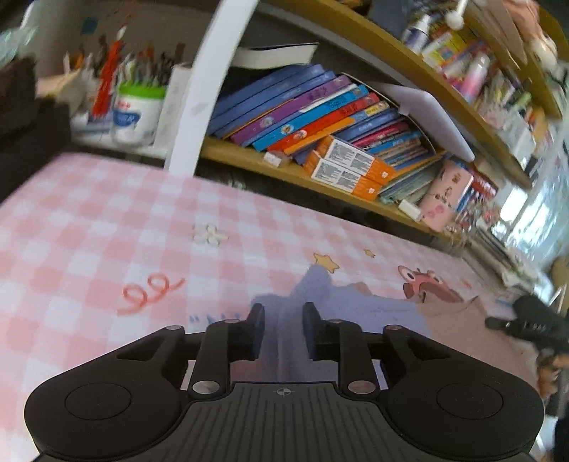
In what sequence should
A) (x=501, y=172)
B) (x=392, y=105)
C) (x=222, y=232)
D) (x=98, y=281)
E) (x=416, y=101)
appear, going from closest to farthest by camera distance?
(x=98, y=281) → (x=222, y=232) → (x=416, y=101) → (x=392, y=105) → (x=501, y=172)

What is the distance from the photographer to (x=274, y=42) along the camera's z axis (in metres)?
0.423

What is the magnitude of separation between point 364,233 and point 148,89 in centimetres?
44.7

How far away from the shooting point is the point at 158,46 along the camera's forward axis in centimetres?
40.1

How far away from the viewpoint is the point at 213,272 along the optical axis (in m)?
0.230

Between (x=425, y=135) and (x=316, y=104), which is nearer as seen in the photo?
(x=316, y=104)

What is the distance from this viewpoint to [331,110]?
0.433 m

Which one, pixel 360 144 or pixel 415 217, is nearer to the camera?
pixel 360 144

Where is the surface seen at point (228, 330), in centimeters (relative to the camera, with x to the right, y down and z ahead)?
(-2.0, 3.0, 9.1)

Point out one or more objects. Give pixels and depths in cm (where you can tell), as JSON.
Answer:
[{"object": "white post", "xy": [210, 85], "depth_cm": 29.5}, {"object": "window", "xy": [533, 210]}]

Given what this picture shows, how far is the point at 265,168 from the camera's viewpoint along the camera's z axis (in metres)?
0.410

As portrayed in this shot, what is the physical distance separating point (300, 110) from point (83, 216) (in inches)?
14.85

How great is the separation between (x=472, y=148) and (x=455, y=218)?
22.4cm

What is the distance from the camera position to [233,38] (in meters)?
0.260

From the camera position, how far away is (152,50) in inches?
15.52

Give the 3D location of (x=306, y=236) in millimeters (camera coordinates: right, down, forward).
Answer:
(29, -12, 355)

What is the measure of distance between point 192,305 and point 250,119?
1.136ft

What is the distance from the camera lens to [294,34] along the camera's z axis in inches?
15.83
